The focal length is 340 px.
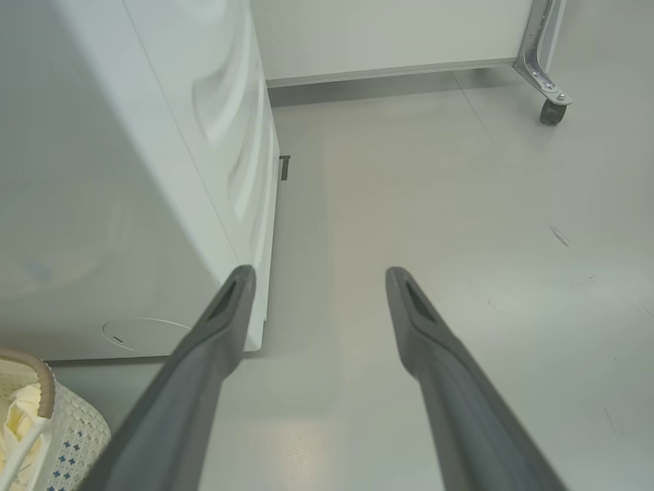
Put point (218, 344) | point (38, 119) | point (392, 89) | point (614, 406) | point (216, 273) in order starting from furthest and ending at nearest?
point (392, 89)
point (614, 406)
point (216, 273)
point (38, 119)
point (218, 344)

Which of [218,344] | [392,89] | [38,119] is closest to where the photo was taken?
[218,344]

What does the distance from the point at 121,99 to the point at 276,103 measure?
80.1 cm

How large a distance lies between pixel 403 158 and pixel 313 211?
0.240 m

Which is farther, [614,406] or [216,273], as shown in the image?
[614,406]

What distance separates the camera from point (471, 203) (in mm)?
619

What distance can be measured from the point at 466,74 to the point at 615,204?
54.2 centimetres

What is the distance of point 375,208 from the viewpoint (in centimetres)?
62.3

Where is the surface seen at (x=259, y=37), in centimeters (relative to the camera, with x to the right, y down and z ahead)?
(-15.1, -46.1, 72.6)

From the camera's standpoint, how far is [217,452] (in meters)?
0.374

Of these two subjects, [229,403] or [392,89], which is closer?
[229,403]

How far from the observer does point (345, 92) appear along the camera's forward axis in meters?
0.921

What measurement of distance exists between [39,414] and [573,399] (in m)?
0.554

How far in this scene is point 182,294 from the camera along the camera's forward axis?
30.4 cm

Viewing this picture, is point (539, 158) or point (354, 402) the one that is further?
point (539, 158)

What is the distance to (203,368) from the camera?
6.8cm

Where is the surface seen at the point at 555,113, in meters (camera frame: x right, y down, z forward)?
(0.497, -0.287, 0.744)

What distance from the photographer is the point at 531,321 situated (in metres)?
0.466

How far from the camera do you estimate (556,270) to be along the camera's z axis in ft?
1.694

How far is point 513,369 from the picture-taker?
42.4cm

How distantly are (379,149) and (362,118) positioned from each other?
137 millimetres

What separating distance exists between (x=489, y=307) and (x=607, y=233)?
0.861ft

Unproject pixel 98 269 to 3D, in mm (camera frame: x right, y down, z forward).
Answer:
(-190, 20, 263)
